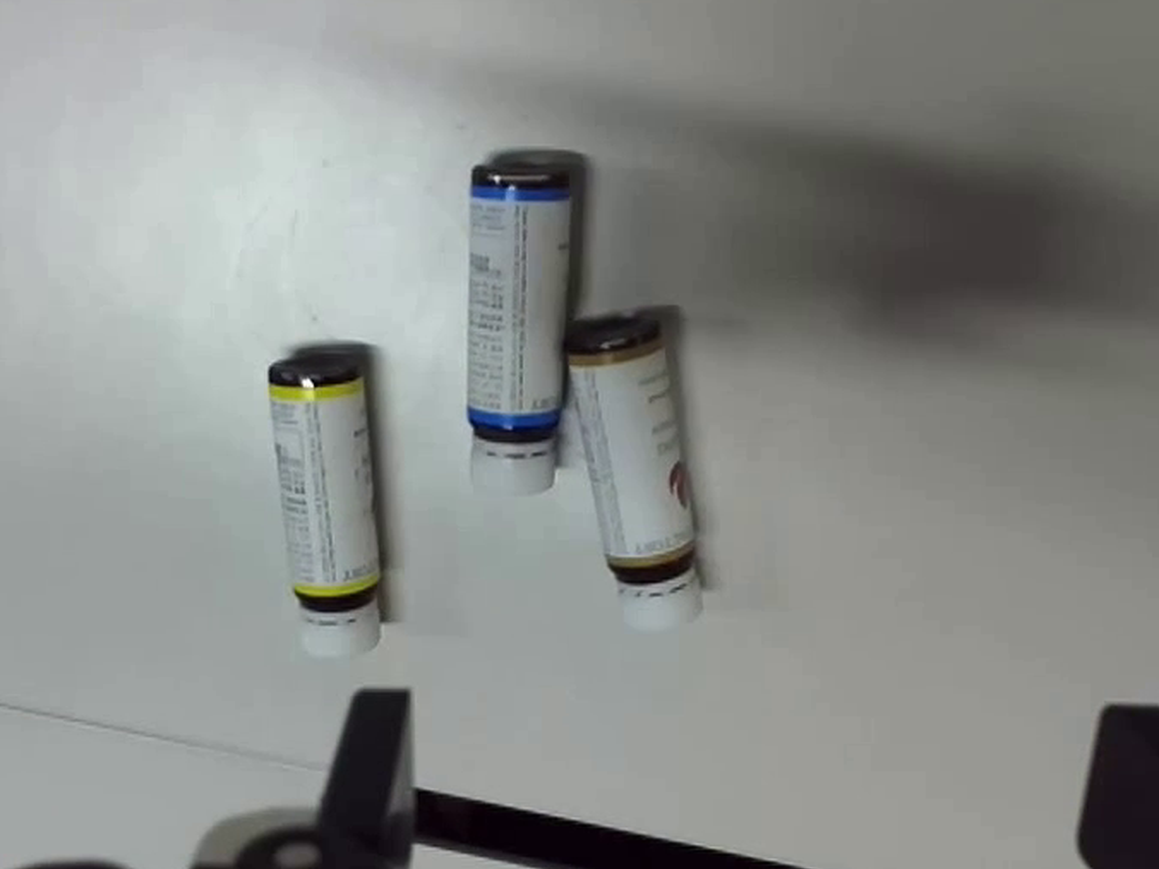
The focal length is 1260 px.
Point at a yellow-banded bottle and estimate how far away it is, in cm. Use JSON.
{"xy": [326, 485], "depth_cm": 31.9}
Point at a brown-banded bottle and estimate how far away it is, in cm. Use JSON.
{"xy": [640, 456], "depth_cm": 30.8}
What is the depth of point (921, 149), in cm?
29.5
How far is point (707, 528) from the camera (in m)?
0.336
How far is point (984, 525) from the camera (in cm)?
32.8
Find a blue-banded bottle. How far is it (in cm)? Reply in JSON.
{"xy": [520, 311], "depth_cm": 29.7}
